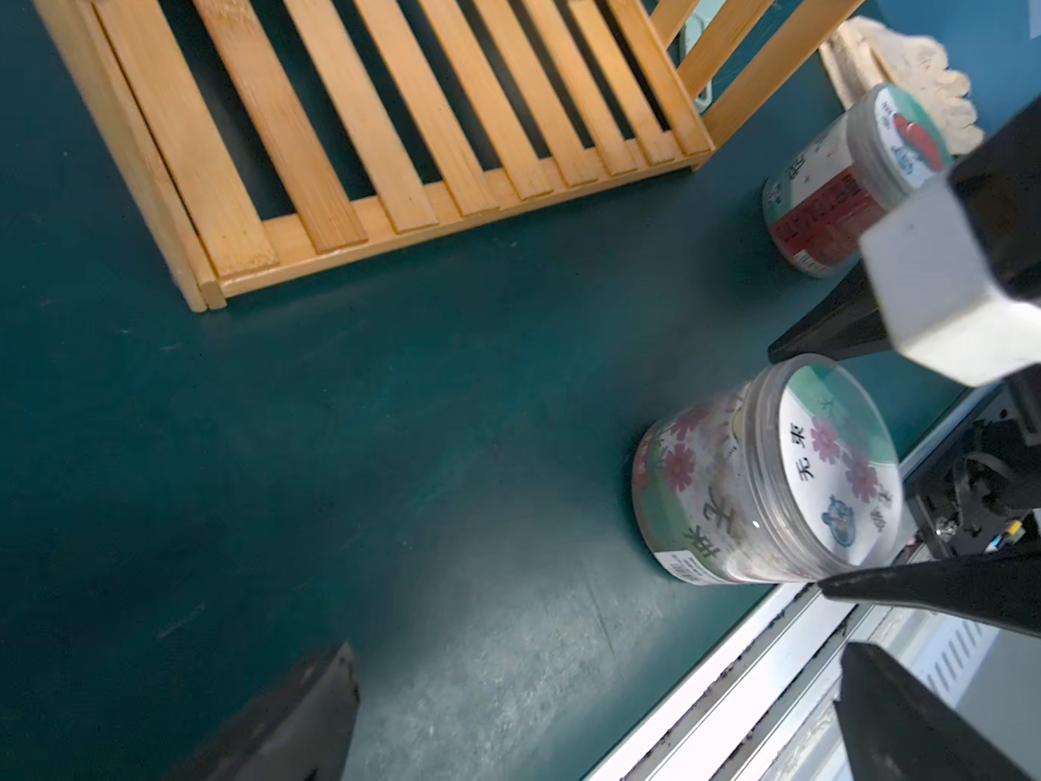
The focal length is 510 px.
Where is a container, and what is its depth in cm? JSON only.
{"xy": [765, 480], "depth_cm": 17.6}
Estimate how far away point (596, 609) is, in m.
0.227
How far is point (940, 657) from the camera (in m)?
0.318
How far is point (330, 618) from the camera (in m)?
0.181
